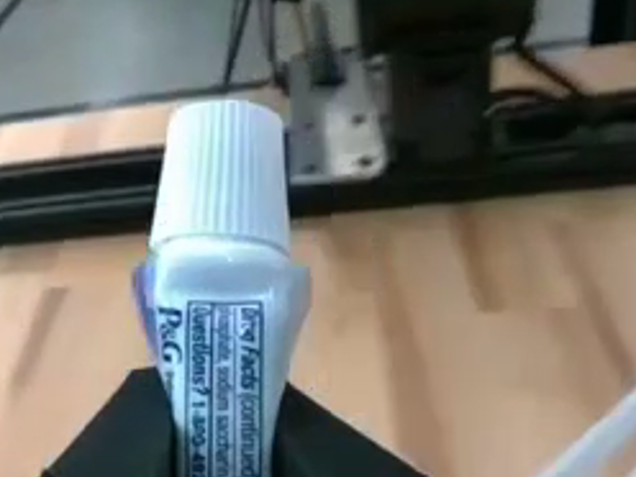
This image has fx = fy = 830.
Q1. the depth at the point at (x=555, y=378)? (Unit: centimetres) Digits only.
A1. 36

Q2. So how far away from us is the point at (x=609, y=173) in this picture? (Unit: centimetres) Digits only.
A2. 47

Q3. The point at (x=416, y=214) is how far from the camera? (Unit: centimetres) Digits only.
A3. 47

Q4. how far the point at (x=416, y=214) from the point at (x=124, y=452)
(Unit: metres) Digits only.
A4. 0.40

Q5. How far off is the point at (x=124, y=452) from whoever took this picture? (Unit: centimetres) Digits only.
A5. 8

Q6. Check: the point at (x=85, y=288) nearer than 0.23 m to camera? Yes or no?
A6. No

